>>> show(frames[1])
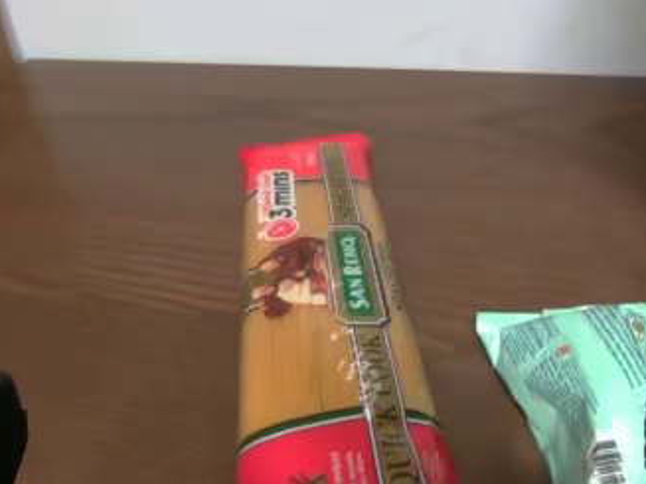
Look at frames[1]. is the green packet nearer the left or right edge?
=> Right.
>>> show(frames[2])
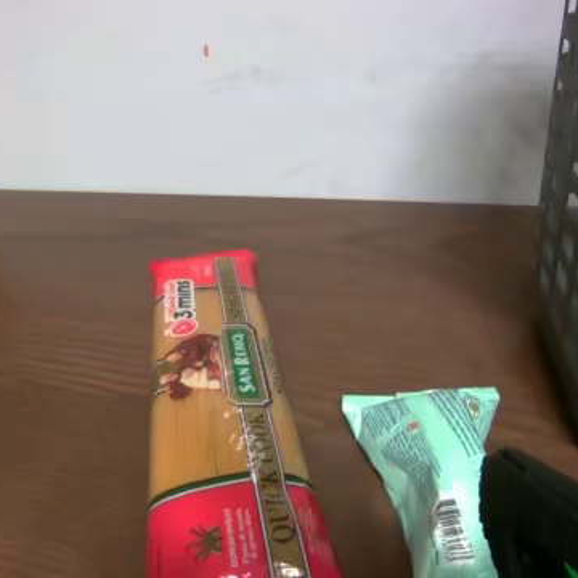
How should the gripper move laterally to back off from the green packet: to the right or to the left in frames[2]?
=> Left.
